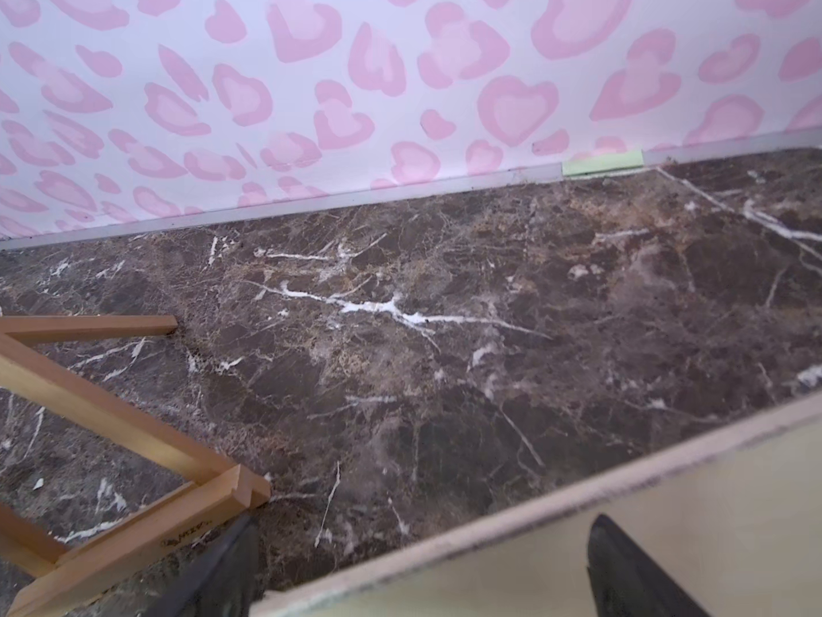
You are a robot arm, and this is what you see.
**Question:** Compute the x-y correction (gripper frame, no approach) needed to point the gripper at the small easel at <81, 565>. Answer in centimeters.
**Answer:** 24.6 centimeters to the left, then 21.3 centimeters down

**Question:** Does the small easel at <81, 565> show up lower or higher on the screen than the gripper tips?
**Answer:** lower

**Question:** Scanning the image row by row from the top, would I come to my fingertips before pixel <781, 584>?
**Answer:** yes

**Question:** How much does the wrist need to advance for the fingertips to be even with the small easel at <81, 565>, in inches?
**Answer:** about 3.8 inches

